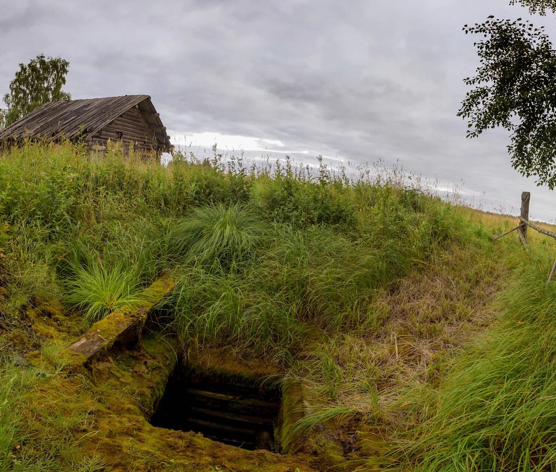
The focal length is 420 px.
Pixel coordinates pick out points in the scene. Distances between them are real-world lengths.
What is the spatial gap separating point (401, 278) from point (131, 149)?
6144mm

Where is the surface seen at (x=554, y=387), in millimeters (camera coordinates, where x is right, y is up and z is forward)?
(1798, -986, 2837)

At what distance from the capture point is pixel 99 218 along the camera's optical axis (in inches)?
247

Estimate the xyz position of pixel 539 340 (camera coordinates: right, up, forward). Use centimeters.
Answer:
(214, -86, 355)

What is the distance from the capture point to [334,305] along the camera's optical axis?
5433mm

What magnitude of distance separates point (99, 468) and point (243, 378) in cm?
213

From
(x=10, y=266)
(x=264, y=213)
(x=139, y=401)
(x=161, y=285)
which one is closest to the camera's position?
(x=139, y=401)

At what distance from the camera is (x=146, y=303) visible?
190 inches

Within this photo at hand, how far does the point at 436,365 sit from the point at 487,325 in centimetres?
139

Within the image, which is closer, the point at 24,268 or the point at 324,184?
the point at 24,268

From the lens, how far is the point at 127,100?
61.7 feet

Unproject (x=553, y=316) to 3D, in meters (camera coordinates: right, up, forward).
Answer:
(2.81, -0.82, 4.42)

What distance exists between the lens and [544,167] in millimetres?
8564

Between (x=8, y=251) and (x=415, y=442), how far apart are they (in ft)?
14.5

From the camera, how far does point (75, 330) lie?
4.37 meters

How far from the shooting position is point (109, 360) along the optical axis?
156 inches

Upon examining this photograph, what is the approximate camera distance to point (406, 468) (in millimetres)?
2863

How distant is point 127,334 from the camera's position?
4.34 metres

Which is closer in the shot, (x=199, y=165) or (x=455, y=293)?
(x=455, y=293)

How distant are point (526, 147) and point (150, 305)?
8.08 m

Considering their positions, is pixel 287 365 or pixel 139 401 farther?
pixel 287 365

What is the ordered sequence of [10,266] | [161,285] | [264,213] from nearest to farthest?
[10,266], [161,285], [264,213]

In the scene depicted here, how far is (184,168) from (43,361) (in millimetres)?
5554
